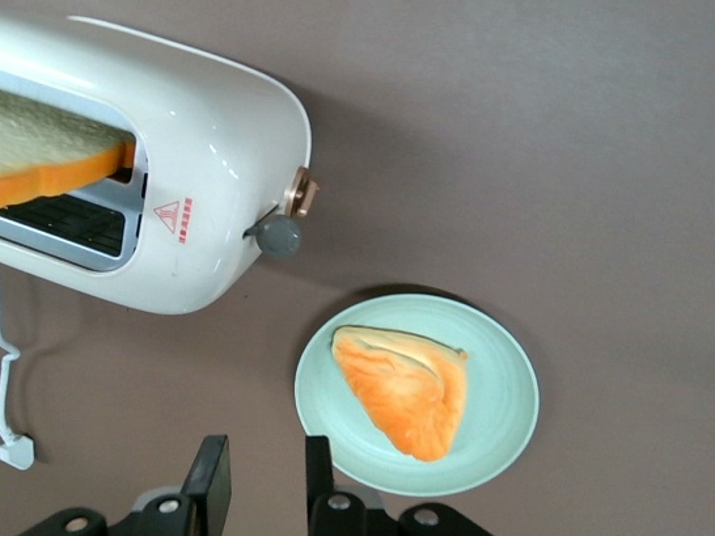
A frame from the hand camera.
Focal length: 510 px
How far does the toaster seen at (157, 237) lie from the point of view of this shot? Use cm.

25.6 cm.

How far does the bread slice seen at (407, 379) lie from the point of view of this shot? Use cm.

39.2 cm.

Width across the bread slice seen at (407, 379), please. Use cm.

10.8 cm.

